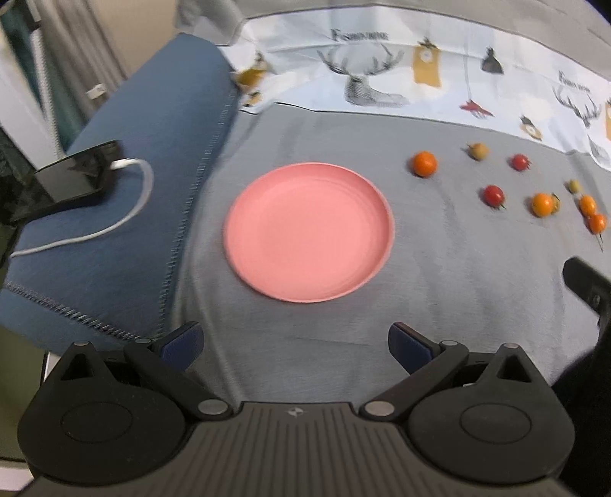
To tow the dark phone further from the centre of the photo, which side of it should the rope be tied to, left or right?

Left

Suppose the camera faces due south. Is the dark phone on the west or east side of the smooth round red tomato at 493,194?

East

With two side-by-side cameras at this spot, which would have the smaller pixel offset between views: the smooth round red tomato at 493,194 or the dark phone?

The smooth round red tomato

